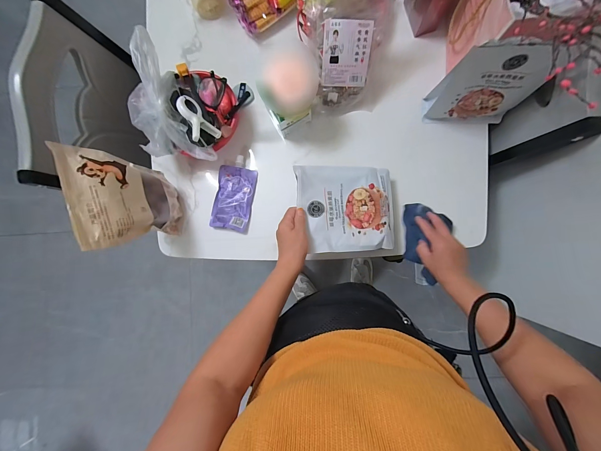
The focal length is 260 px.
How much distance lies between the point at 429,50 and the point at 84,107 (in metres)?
0.80

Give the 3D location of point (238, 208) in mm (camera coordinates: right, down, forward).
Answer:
(-143, -40, 606)

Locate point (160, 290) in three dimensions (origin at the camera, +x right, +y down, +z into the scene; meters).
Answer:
(-0.734, 0.344, 1.392)

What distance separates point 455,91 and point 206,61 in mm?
576

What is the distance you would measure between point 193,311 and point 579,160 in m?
1.50

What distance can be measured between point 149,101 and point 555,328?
0.94 metres

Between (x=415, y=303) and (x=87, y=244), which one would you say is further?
(x=415, y=303)

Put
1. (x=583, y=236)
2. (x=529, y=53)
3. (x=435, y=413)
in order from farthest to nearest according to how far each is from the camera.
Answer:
(x=583, y=236) → (x=529, y=53) → (x=435, y=413)

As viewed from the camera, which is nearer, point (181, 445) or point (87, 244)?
point (181, 445)

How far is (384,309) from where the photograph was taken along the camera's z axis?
1.322ft

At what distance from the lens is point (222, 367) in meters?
0.34

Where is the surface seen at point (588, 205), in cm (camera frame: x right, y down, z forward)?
(51.7, -3.5, 47.3)

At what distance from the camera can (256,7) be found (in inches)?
22.86

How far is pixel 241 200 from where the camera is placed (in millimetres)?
603

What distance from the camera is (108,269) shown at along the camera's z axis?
1.37m

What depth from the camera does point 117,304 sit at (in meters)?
1.37

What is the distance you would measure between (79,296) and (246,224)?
4.516 feet

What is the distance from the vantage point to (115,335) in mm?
1381

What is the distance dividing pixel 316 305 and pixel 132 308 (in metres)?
1.35

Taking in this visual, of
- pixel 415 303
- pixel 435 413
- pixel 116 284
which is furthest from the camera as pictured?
pixel 116 284

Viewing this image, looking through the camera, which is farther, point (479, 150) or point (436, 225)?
point (479, 150)

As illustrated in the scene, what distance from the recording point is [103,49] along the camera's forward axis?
640mm

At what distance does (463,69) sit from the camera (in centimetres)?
44.3
